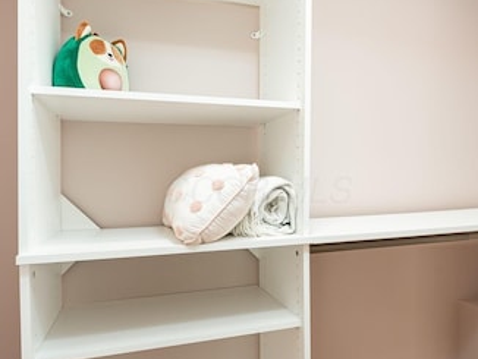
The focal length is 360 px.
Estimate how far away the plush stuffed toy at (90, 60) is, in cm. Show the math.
Opposite edges: (54, 56), (128, 56)
Real span ≈ 18.3 cm
Apparent span = 128 − 54 = 74 px
Distance = focal length × real span / apparent span = 360 × 18.3 / 74 = 89.0 cm
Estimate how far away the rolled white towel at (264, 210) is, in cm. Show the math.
Opposite edges: (232, 230), (295, 230)
Real span ≈ 16.4 cm
Apparent span = 295 − 232 = 63 px
Distance = focal length × real span / apparent span = 360 × 16.4 / 63 = 93.7 cm
